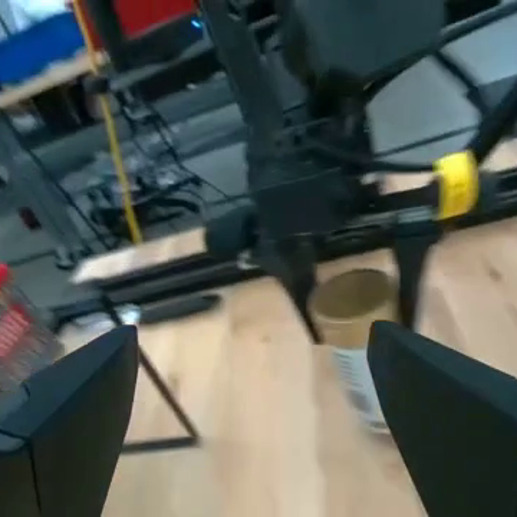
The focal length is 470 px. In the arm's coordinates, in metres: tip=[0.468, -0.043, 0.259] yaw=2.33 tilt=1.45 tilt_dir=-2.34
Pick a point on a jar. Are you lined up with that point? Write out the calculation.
Jar: at (358, 323)
Going straight down, the gripper lands: below the picture
Offset right in the picture ≈ 0.040 m
Offset up in the picture ≈ 0.154 m
Picture right, in the arm's axes = (cos(yaw), sin(yaw)) = (cos(2.33), sin(2.33)) = (-0.688, 0.725)
Picture up, in the arm's axes = (-sin(yaw), cos(yaw)) = (-0.725, -0.688)
Move = offset right × picture right + offset up × picture up = 0.040 × (-0.688, 0.725) + 0.154 × (-0.725, -0.688) = (-0.139, -0.077) m
Target = tip + move = (0.468, -0.043) + (-0.139, -0.077) = (0.329, -0.120) m
Distance to move = √((-0.139)² + (-0.077)²) = 0.159 m
Lined up (within 0.02 m)? 0.159 ≥ 0.02, so no
